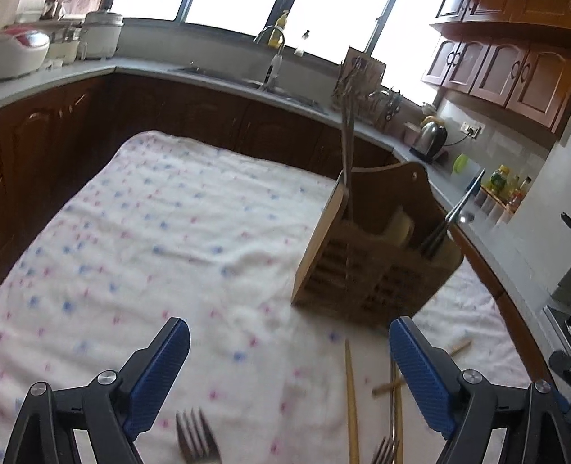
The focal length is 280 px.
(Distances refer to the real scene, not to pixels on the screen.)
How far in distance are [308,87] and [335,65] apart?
0.234 meters

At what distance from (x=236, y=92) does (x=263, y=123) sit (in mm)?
194

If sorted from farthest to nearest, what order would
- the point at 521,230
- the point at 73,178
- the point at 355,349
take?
the point at 73,178 → the point at 521,230 → the point at 355,349

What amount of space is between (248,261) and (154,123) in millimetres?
1153

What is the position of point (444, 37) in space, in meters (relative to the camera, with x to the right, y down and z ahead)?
(1.074, -1.358, 1.314)

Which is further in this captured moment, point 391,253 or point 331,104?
point 331,104

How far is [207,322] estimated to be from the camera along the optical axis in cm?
24.1

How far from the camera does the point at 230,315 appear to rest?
0.258m

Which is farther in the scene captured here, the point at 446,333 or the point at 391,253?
the point at 446,333

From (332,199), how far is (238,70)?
1630 mm

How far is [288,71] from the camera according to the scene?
1.538 metres

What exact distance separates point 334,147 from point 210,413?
1251 mm

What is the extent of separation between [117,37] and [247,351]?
1.802 meters

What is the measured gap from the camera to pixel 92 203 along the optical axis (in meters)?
0.306

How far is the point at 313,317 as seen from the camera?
29.3 cm

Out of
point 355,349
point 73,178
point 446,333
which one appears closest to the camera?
point 355,349

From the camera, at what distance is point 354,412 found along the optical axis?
0.211m

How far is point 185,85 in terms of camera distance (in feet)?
3.491

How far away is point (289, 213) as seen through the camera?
44.8 cm

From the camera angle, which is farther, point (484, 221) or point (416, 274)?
point (484, 221)

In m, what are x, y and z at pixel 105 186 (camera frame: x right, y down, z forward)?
(-0.265, -0.070, 0.343)

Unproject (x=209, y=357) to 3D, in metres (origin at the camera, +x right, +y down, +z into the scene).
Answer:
(-0.066, 0.107, 0.213)

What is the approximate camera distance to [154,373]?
0.073 metres
